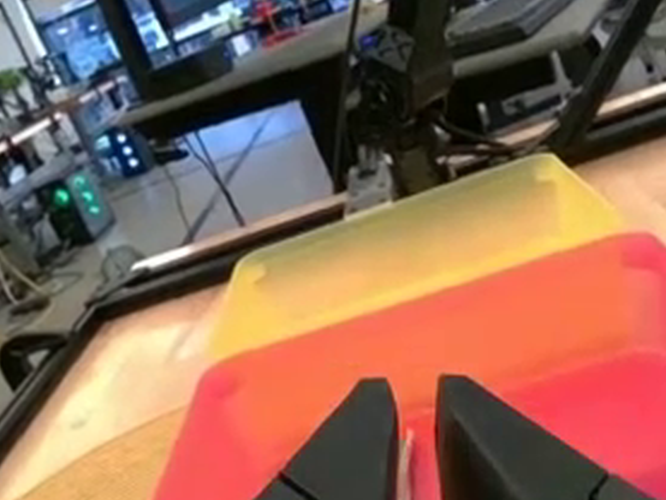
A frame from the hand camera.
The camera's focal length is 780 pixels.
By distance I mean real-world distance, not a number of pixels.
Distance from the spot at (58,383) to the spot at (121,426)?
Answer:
16.4 cm.
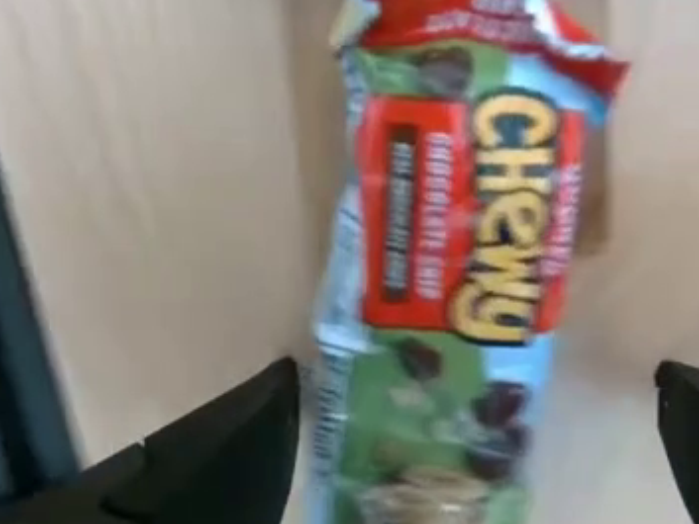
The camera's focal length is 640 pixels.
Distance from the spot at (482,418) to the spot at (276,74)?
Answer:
5.5 cm.
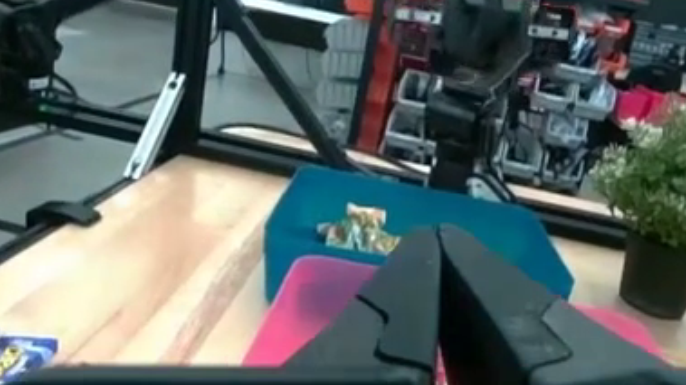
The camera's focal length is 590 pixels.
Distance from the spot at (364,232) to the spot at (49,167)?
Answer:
245.3 cm.
